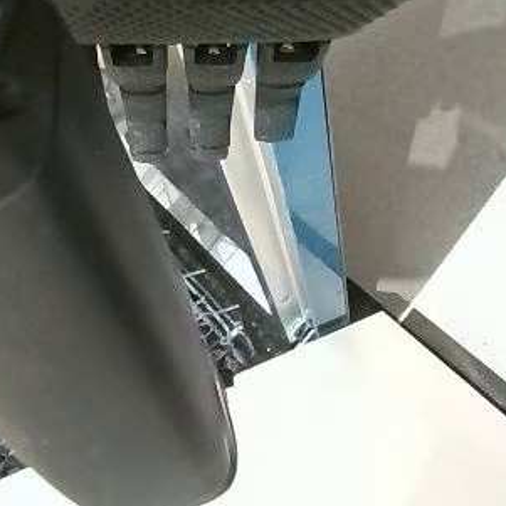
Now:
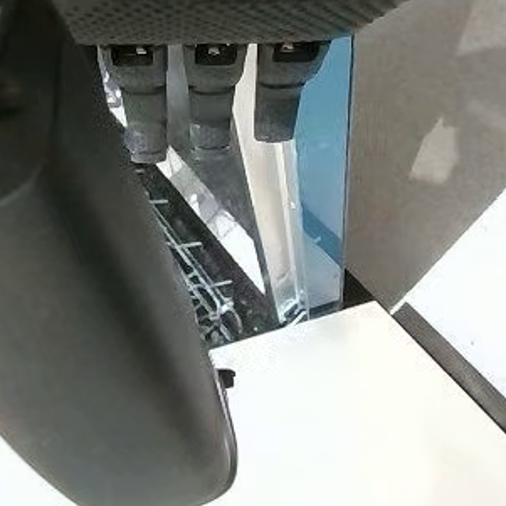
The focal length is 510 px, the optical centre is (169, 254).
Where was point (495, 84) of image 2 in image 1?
[473, 89]
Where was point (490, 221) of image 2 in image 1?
[484, 221]
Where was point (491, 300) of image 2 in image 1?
[496, 298]
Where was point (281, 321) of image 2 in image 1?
[291, 341]
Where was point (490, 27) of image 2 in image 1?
[461, 35]
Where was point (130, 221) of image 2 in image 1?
on the gripper
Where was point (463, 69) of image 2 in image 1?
[440, 77]
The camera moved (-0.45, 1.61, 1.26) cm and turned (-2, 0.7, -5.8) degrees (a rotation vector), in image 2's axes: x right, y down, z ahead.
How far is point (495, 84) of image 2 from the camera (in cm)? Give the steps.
In image 1: (473, 89)
Lens distortion: small
Corrected for the turn = (473, 89) rotated by (2, -0.7, 5.8) degrees = (484, 102)
Disparity in y = 102 - 84 = 18 px
Pixels from centre = 102 - 254 = -152 px
Depth = (focal length * move down - pixels from centre * move ahead) / disparity = (510 * 1.61 - (-152) * 1.26) / 18 = (821.1 - (-191.52)) / 18 = 1012.62 / 18 = 56.3 cm
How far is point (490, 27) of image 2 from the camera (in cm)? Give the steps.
In image 1: (461, 35)
Lens distortion: small
Corrected for the turn = (461, 35) rotated by (2, -0.7, 5.8) degrees = (479, 46)
Disparity in y = 46 - 27 = 19 px
Pixels from centre = 46 - 254 = -208 px
Depth = (focal length * move down - pixels from centre * move ahead) / disparity = (510 * 1.61 - (-208) * 1.26) / 19 = (821.1 - (-262.08)) / 19 = 1083.18 / 19 = 57.0 cm
